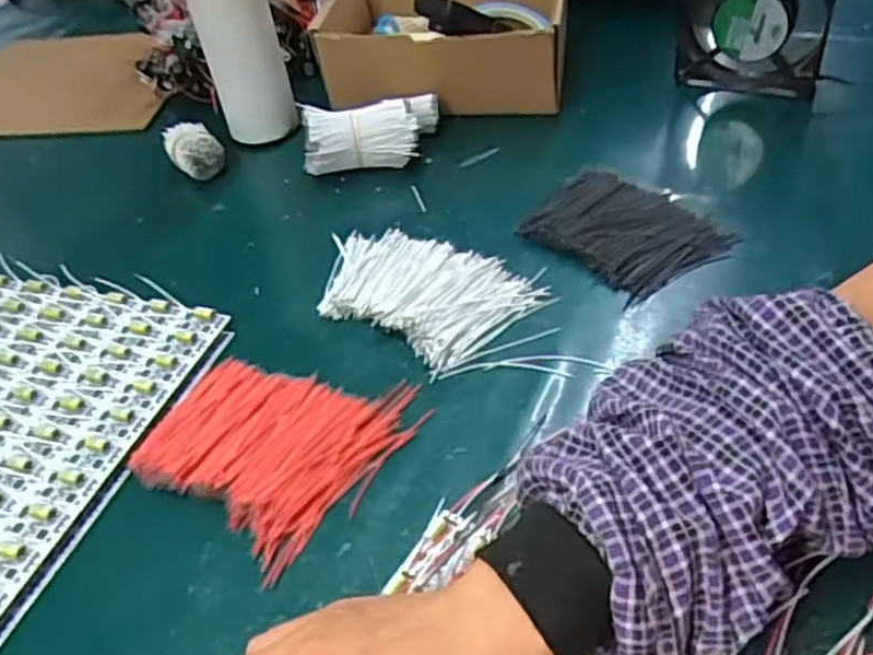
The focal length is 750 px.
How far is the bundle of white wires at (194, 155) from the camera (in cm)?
65.8
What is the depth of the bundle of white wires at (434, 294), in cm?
51.5
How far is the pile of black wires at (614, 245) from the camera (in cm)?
53.5
